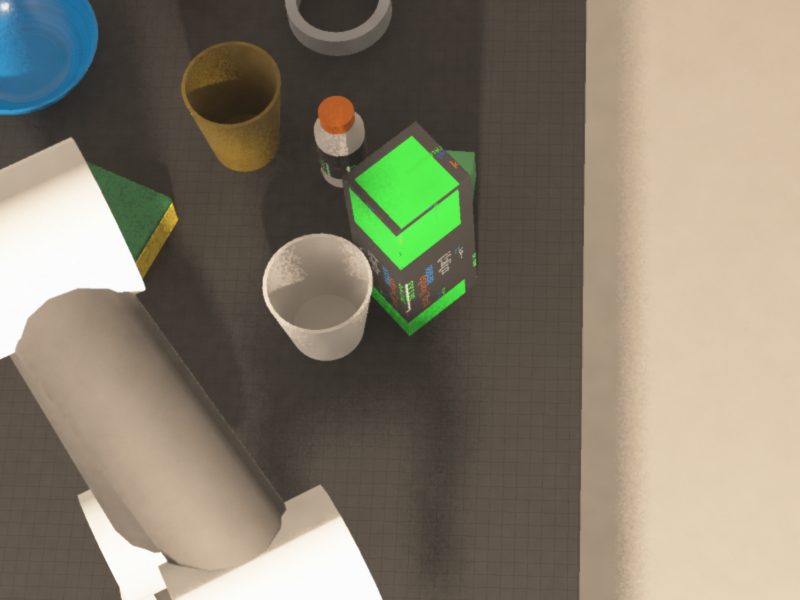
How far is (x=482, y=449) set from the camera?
64.56 inches

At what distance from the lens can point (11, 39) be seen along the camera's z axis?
6.004 ft

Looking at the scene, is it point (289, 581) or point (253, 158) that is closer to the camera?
point (289, 581)

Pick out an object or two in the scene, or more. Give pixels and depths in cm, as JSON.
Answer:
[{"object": "bottle", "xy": [339, 138], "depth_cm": 168.1}]

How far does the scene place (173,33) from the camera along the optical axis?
182.7 cm

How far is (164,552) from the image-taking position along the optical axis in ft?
3.412

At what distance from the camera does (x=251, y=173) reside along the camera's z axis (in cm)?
176.1

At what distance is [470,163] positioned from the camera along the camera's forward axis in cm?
170.3

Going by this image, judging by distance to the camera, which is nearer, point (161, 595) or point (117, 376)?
point (117, 376)

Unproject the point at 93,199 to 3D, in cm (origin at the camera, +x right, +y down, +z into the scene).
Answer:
(-15.4, -5.0, 100.6)

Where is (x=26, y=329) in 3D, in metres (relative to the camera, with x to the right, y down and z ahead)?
(-0.190, 0.015, 1.017)

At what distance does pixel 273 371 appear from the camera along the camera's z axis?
5.512 feet

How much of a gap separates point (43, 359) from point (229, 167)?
0.757 m

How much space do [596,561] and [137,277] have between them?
146.3cm

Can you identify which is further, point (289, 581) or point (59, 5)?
point (59, 5)

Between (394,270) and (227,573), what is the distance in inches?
23.46

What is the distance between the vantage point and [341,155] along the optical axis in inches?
66.81

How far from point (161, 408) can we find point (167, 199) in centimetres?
71.0
